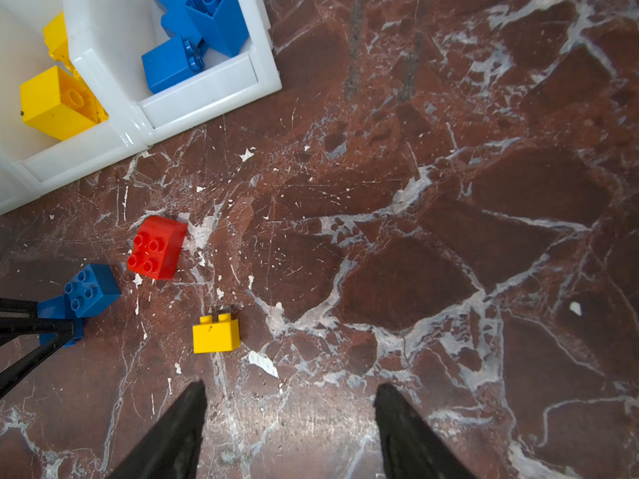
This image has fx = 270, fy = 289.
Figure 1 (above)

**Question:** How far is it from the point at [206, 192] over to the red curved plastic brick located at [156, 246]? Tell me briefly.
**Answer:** Somewhere around 59 mm.

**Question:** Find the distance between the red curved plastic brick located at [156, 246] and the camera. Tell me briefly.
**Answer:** The depth is 203 mm.

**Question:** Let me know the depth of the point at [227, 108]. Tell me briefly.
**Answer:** 201 mm.

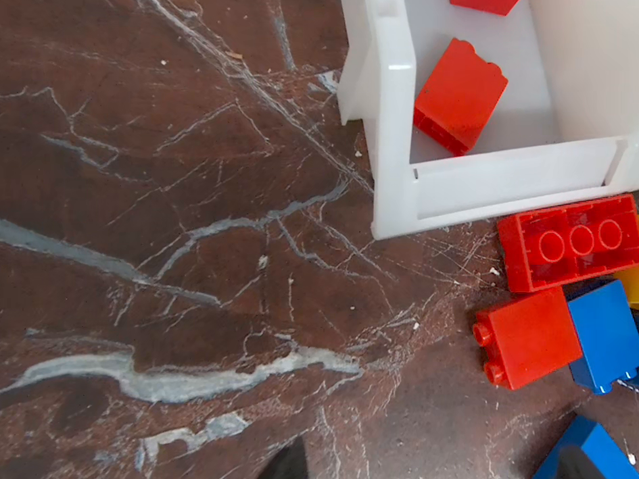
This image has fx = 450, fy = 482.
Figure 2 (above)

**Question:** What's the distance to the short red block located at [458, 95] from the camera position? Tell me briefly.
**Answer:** Roughly 190 mm.

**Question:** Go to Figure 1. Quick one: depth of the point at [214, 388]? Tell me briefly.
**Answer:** Roughly 203 mm.

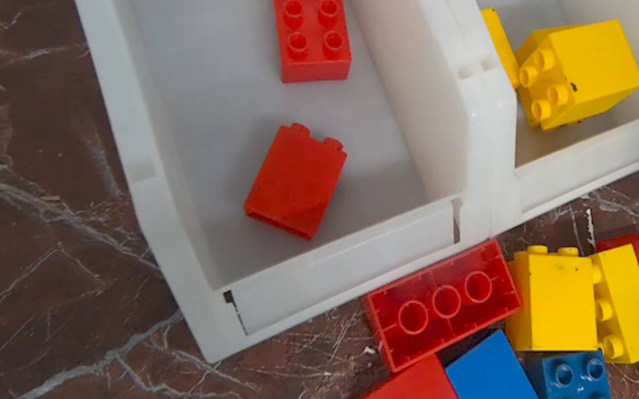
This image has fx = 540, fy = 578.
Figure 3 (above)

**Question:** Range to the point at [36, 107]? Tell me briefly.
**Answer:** Maybe 264 mm.

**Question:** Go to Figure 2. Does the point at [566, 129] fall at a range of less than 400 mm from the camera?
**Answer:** Yes.

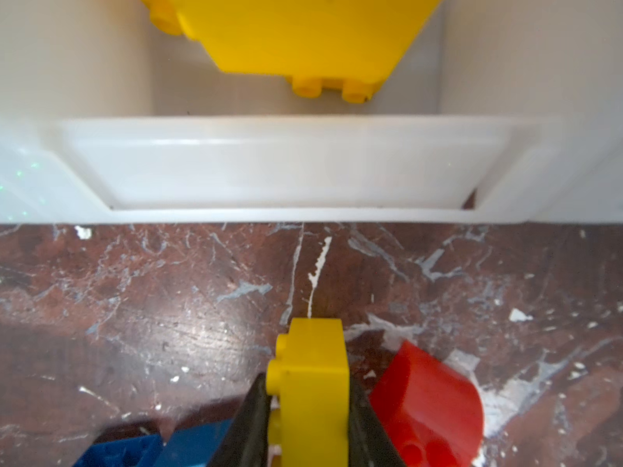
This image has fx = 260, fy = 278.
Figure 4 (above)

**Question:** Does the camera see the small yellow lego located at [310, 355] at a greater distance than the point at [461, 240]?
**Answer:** No.

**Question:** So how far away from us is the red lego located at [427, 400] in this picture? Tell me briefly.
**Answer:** Around 91 mm.

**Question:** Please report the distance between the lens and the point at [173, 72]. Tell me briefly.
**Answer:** 89 mm.

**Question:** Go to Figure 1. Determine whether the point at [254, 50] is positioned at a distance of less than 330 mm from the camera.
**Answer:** Yes.

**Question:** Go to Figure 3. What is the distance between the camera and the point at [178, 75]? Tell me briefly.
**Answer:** It's about 269 mm away.

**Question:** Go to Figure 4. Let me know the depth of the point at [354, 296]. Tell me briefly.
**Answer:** 104 mm, roughly.

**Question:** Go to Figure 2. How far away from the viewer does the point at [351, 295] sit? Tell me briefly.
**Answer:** Its depth is about 195 mm.

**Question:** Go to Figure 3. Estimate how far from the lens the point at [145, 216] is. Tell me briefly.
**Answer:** Estimated at 178 mm.

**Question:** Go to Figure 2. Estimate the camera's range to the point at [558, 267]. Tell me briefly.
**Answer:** The depth is 191 mm.

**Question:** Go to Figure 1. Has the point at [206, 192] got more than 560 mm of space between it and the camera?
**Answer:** No.

